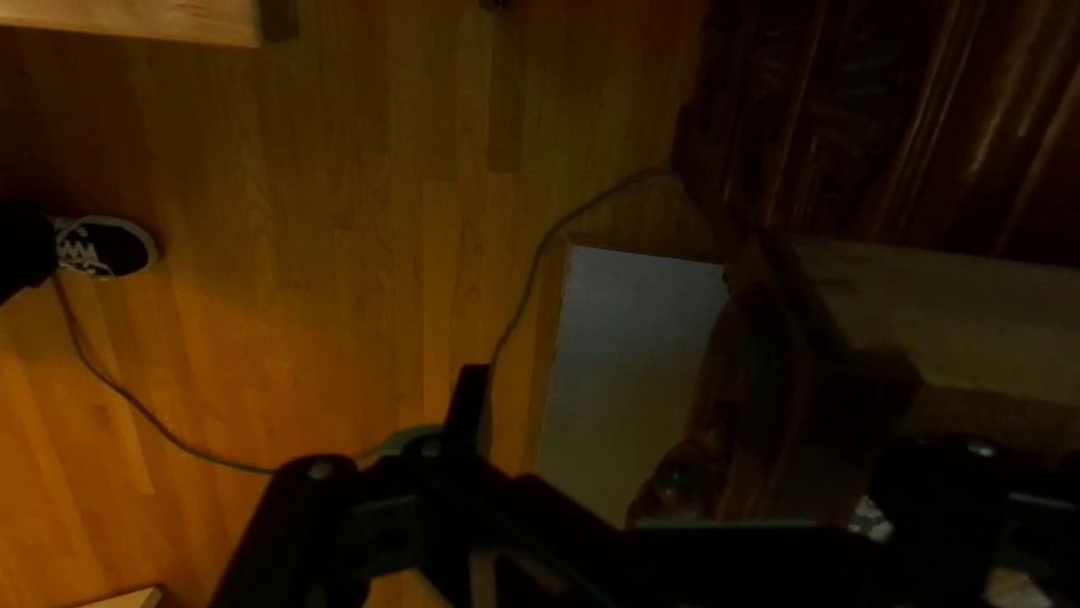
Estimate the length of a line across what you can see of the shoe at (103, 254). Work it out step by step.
True size ≈ 11.7 cm
Edges: (103, 216), (103, 277)
Apparent size = 277 - 216 = 61 px
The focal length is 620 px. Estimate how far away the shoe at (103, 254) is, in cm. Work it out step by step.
Depth = focal length × true size / apparent size = 620 × 11.7 / 61 = 118.9 cm
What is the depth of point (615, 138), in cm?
100.9
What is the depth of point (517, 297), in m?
1.174
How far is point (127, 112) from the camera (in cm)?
107.2
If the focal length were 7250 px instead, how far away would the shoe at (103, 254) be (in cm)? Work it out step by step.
Depth = focal length × true size / apparent size = 7250 × 11.7 / 61 = 1390.6 cm
